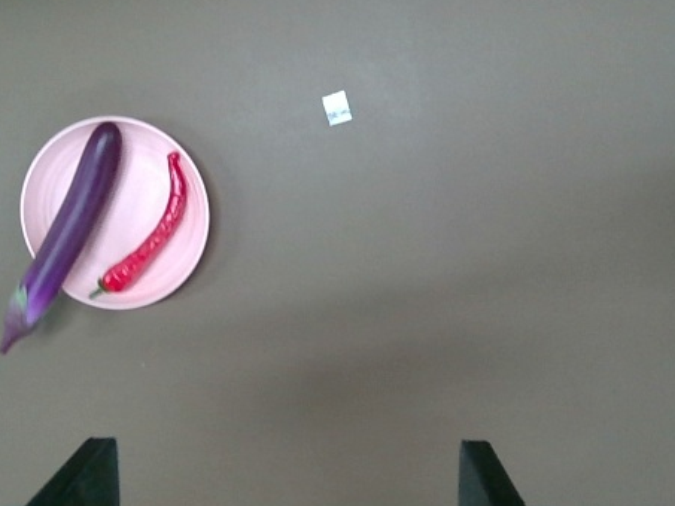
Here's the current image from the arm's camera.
[request] Compared with 5 cm, is the purple eggplant narrower? True or false?
[reply] true
[request] quick one: in the image, would the red chili pepper go down or up to get to the pink plate located at <142, 186>?
[reply] up
[request] left or right: which way must the red chili pepper shift to be centred horizontally in the frame?
[reply] right
[request] Using the wrist camera's axes, express the position of the purple eggplant located at <96, 171> relative to the pink plate located at <142, 186> as left/right, up/down and forward/back distances. Give it in centimeters.
[reply] 3.6 to the left / 1.2 up / 3.2 back
